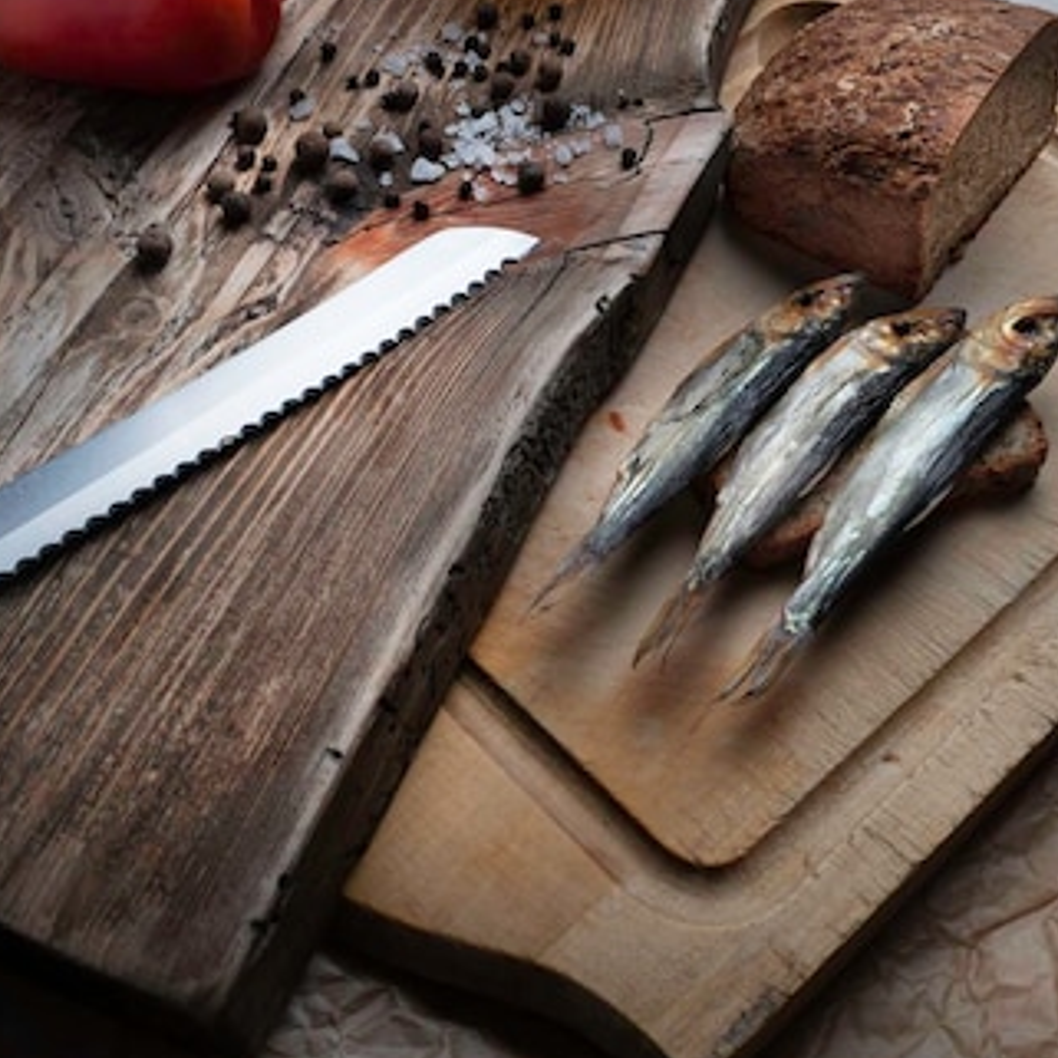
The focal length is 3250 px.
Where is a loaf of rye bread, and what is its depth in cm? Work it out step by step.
Pixel: (894, 130)
Edges: (753, 229), (1056, 14)
Size in the image = sqrt((1056 - 753)**2 + (229 - 14)**2) = 372 px
Actual size ~ 10.3 cm
Distance from the camera = focal length * actual size / size in the image = 3250 * 10.3 / 372 = 90.0 cm
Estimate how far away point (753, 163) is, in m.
0.906
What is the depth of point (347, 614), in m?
0.795
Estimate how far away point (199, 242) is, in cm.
89.1
